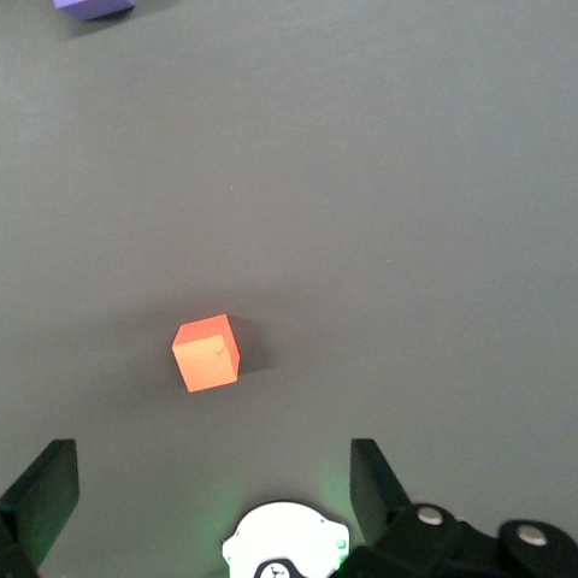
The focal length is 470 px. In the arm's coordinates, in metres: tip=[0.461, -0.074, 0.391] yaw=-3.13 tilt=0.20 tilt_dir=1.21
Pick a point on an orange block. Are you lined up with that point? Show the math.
Orange block: pixel (204, 348)
Spot straight below the gripper: (247, 240)
Error right in the picture ≈ -0.048 m
Error up in the picture ≈ -0.114 m
Picture right, in the arm's axes = (cos(yaw), sin(yaw)) = (cos(-3.13), sin(-3.13)) = (-1.000, -0.012)
Picture up, in the arm's axes = (-sin(yaw), cos(yaw)) = (0.012, -1.000)
Move = error right × picture right + error up × picture up = -0.048 × (-1.000, -0.012) + (-0.114) × (0.012, -1.000) = (0.047, 0.115) m
Target = tip + move = (0.461, -0.074) + (0.047, 0.115) = (0.508, 0.041) m
Length of the move = √(0.047² + 0.115²) = 0.124 m
Lined up (within 0.02 m)? 0.124 ≥ 0.02, so no
